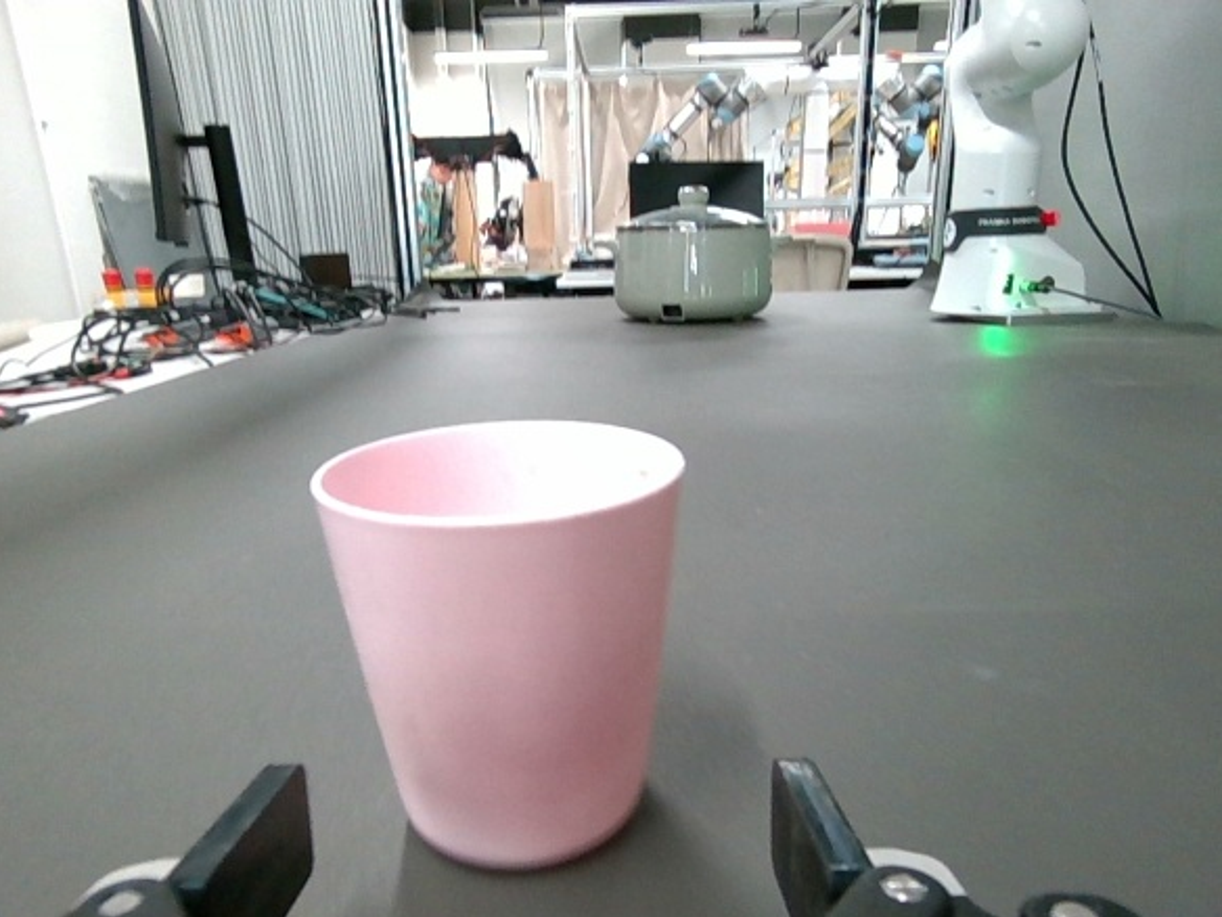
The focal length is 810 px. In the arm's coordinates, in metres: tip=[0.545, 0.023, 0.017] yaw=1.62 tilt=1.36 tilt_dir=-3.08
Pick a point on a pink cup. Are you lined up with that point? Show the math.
Pink cup: at (501, 631)
Where the gripper would land if lowered vertically: (545, 817)
Error right in the picture ≈ -0.004 m
Error up in the picture ≈ -0.007 m (as if seen from straight overhead; perspective puts the point's pixel above the landing spot)
Picture right, in the arm's axes = (cos(yaw), sin(yaw)) = (cos(1.62), sin(1.62)) = (-0.049, 0.999)
Picture up, in the arm's axes = (-sin(yaw), cos(yaw)) = (-0.999, -0.049)
Move = error right * picture right + error up * picture up = -0.004 * (-0.049, 0.999) + (-0.007) * (-0.999, -0.049) = (0.007, -0.004) m
Goal = tip + move = (0.545, 0.023) + (0.007, -0.004) = (0.552, 0.019) m
Distance to move = sqrt(0.007^2 + (-0.004)^2) = 0.008 m
Lined up (within 0.02 m)? 0.008 < 0.02, so yes
